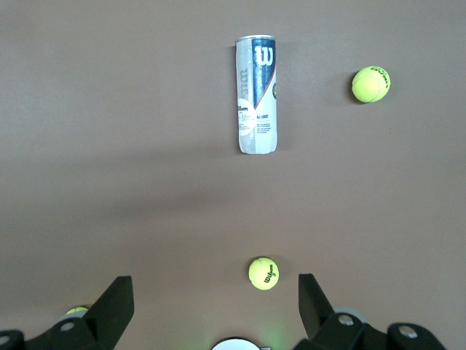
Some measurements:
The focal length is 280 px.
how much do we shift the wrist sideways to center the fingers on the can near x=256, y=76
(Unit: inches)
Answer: right: 2.1 in
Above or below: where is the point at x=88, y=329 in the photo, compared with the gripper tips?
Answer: below
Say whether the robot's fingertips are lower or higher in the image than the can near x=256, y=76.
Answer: lower
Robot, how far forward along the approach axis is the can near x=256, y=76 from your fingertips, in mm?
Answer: ~362 mm
